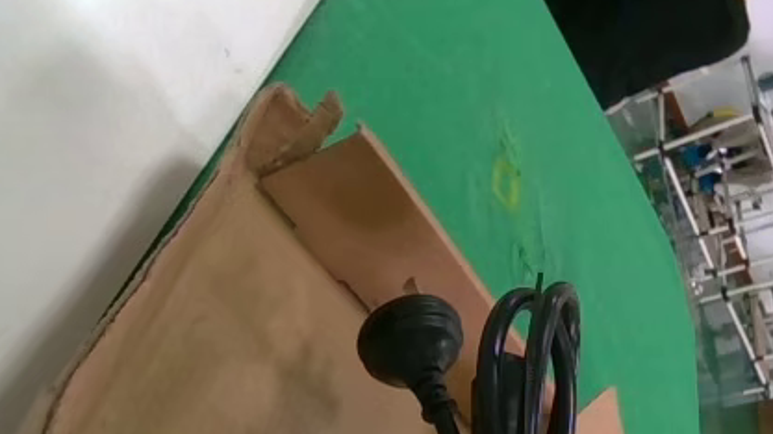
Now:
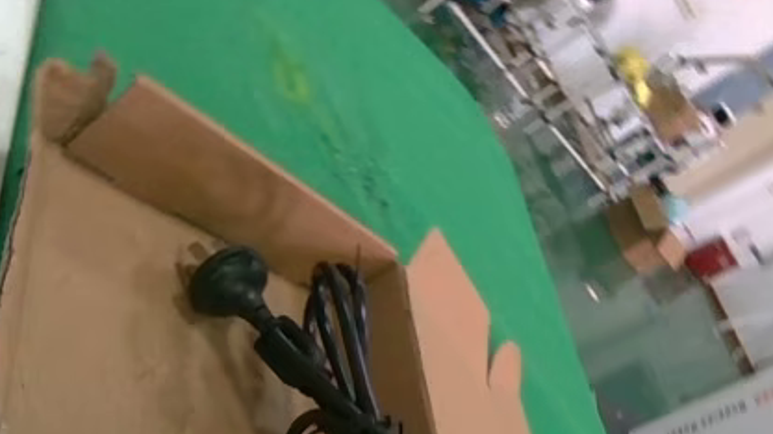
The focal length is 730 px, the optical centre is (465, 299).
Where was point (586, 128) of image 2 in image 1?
[763, 317]
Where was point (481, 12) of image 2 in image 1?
[691, 175]
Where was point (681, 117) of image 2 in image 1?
out of view
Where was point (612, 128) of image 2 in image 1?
out of view
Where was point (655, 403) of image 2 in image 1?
out of view
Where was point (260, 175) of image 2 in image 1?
[448, 271]
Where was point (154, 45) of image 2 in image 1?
[388, 108]
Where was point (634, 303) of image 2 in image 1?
out of view
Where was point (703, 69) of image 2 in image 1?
out of view
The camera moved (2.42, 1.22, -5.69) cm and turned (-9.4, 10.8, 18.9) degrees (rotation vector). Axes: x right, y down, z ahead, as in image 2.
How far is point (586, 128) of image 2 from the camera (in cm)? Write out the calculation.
Same point in image 1: (763, 317)
Lens distortion: small
With the camera's turn undone = (763, 317) rotated by (9.4, -10.8, -18.9) degrees = (589, 128)
Shift in x = 589 − 586 = 3 px, too small to triangulate
Depth by eye ≈ 532.0 cm
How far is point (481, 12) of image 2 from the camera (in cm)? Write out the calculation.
Same point in image 1: (691, 175)
Lens distortion: small
With the camera's turn undone = (691, 175) rotated by (9.4, -10.8, -18.9) degrees = (484, 9)
Shift in x = 484 − 481 = 3 px, too small to triangulate
Depth by eye ≈ 473.8 cm
